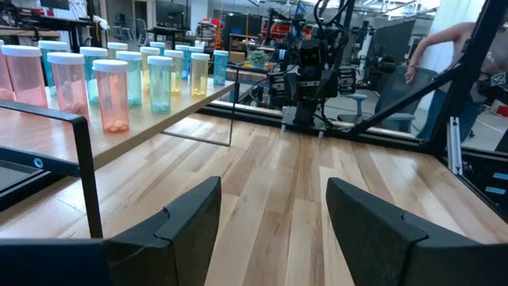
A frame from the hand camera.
**To carry the pink bottle at (109, 68) over to the green plant, should the arm head toward the left side of the frame?**
no

**Would the green plant need a longer hook than the pink bottle at (109, 68) to pull it in to the camera?**
yes

**If the wrist camera were aimed at the green plant, which way should it pan to aim at the pink bottle at (109, 68), left or right?**
left

